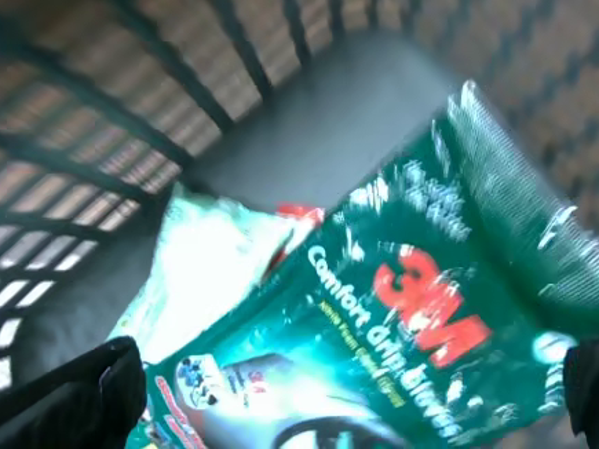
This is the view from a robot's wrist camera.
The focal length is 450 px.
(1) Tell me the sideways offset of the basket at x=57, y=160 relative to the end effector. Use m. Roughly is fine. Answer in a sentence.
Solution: Taken left-right from the claw, the basket at x=57, y=160 is located 0.14 m to the left.
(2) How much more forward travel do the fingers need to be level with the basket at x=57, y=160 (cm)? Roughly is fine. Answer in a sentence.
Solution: Counting only the direction the gripper points, the basket at x=57, y=160 is ahead of the jaw tips by 12 cm.
